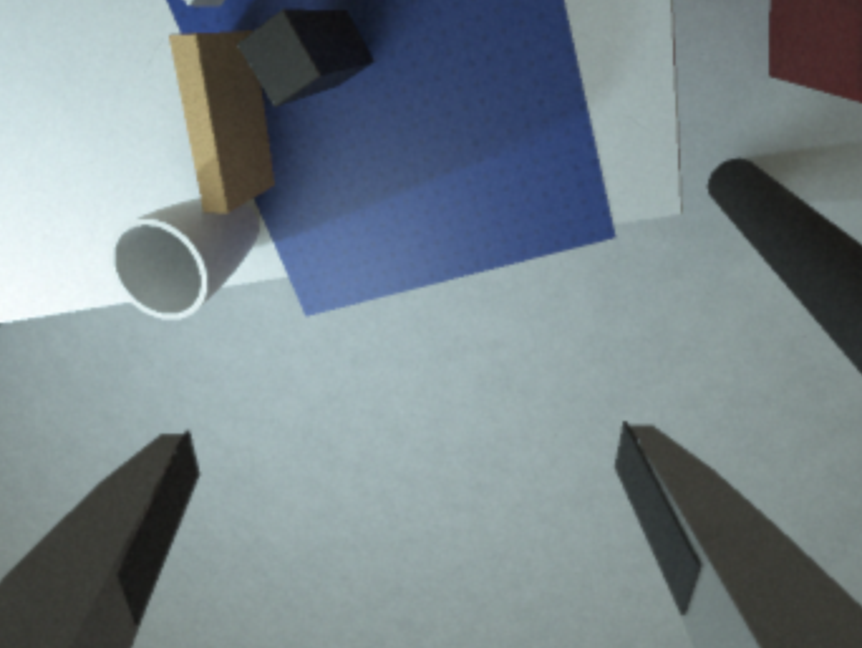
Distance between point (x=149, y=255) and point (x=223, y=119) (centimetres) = 14.2
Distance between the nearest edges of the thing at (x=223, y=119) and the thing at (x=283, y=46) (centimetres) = 5.0
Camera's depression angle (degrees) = 62
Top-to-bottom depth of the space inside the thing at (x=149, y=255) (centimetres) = 12.5
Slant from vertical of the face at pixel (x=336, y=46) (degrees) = 0
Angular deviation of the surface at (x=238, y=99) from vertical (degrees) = 0
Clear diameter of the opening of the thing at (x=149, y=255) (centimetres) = 7.6
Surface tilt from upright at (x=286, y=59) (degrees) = 90
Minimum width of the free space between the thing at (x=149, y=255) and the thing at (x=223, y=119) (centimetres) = 0.7
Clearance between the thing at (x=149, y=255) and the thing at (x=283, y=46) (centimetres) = 13.0
